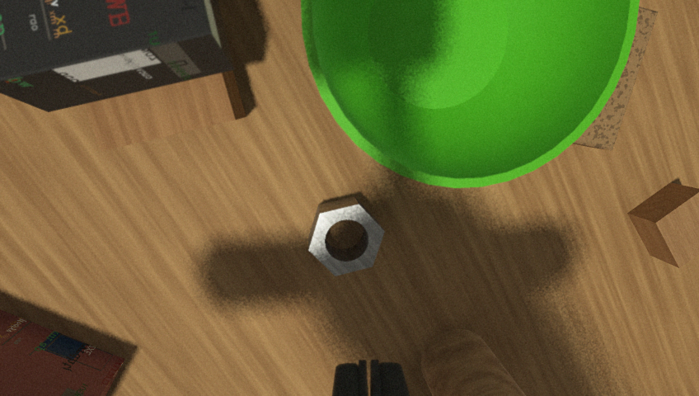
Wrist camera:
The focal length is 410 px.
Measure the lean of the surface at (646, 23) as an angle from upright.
about 90 degrees
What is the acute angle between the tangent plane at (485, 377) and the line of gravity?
about 0 degrees
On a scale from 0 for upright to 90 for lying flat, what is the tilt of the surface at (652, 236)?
about 0 degrees
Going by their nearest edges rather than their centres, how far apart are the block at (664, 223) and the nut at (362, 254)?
about 0.112 m
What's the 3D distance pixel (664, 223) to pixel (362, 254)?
about 0.125 m
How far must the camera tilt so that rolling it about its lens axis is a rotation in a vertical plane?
about 75 degrees
